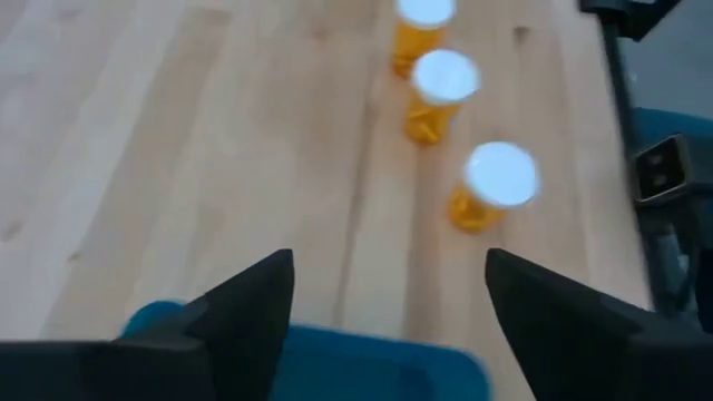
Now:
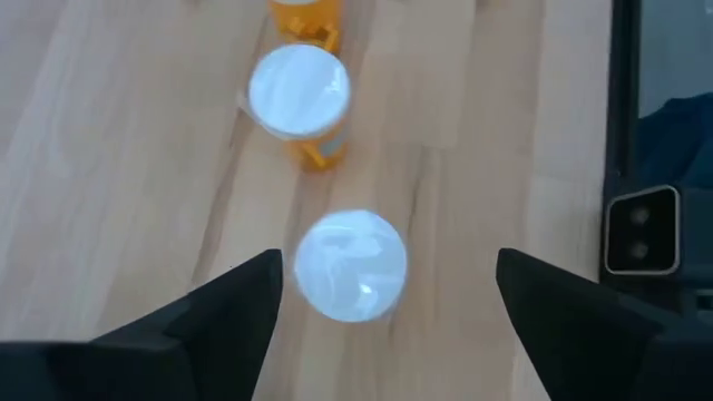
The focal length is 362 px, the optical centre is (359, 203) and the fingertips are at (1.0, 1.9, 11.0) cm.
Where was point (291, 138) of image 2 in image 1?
[435, 102]
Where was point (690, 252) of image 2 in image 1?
[697, 172]
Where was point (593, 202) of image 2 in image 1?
[620, 164]
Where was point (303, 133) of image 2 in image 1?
[445, 98]
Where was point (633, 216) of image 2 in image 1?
[651, 162]
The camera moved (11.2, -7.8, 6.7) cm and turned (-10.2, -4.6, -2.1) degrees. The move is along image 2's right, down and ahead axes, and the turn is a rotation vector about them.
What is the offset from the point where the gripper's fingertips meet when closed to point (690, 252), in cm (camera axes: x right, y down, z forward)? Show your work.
Same point in image 1: (697, 172)
Lens distortion: small
Without the rotation = (697, 172) rotated by (10.2, 4.6, 2.1) degrees = (770, 114)
Disparity in y = 114 - 252 = -138 px
Pixels from centre = 114 - 203 = -89 px
Depth = (focal length * move down - pixels from centre * move ahead) / disparity = (362 * (-7.8) - (-89) * 6.7) / (-138) = (-2823.6 - (-596.3)) / (-138) = -2227.3 / (-138) = 16.1 cm
Right of the camera ~ 14.9 cm
Down from the camera ~ 2.2 cm
Offset = (right, down, depth) - fingertips = (14.9, 2.2, 16.1) - (1.0, 1.9, 11.0) = (13.9, 0.3, 5.1) cm
If I closed now, would that point be between the fingertips? no
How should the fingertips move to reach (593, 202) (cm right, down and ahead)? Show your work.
Same point in image 1: (620, 164)
Lens distortion: small
Without the rotation = (620, 164) rotated by (10.2, 4.6, 2.1) degrees = (680, 103)
Disparity in y = 103 - 202 = -99 px
Pixels from centre = 103 - 203 = -100 px
Depth = (focal length * move down - pixels from centre * move ahead) / disparity = (362 * (-7.8) - (-100) * 6.7) / (-99) = (-2823.6 - (-670)) / (-99) = -2153.6 / (-99) = 21.8 cm
Right of the camera ~ 14.3 cm
Down from the camera ~ -0.1 cm
Offset = (right, down, depth) - fingertips = (14.3, -0.1, 21.8) - (1.0, 1.9, 11.0) = (13.3, -2.0, 10.8) cm
If I closed now, would that point be between the fingertips? no
